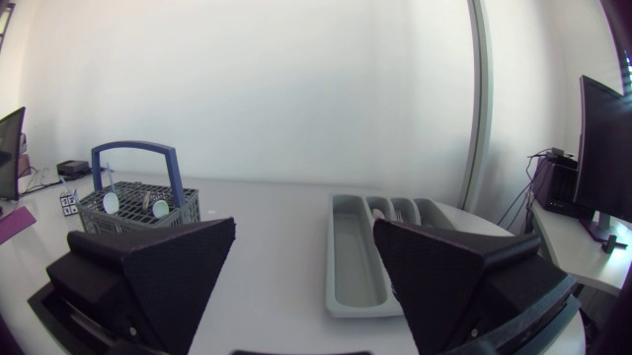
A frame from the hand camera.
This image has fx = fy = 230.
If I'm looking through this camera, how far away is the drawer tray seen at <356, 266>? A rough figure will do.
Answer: I'd estimate 36 cm.
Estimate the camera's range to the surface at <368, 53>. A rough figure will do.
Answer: Estimated at 72 cm.
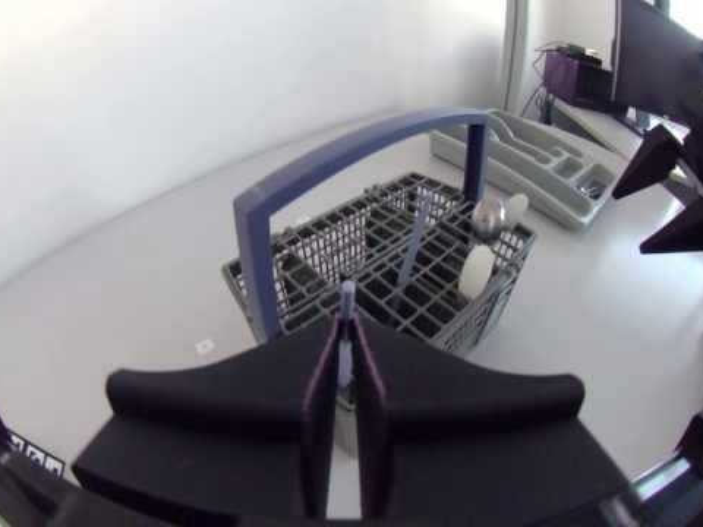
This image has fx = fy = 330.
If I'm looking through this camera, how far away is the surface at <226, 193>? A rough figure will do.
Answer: I'd estimate 54 cm.
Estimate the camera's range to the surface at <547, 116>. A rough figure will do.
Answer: Estimated at 120 cm.
